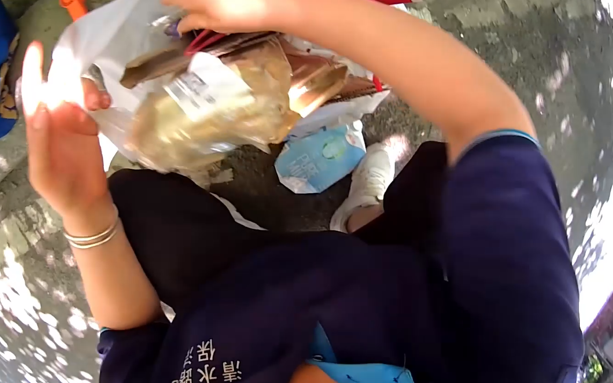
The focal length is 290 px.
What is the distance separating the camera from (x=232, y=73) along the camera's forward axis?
0.514 feet

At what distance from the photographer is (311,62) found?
10.95 inches

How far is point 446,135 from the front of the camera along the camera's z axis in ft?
0.662

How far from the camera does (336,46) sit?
0.209m

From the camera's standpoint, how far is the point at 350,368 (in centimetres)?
15.7

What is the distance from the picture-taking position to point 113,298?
0.239m

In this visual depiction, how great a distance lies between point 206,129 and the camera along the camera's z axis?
0.146m

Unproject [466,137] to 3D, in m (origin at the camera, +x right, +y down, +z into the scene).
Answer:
(0.128, -0.041, 0.199)

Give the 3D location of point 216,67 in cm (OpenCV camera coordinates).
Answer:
(-5.6, -7.7, 15.9)

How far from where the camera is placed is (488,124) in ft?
0.639

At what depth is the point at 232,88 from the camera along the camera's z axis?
0.150 meters

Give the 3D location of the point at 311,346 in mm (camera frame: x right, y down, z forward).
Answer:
(5, 124, 202)
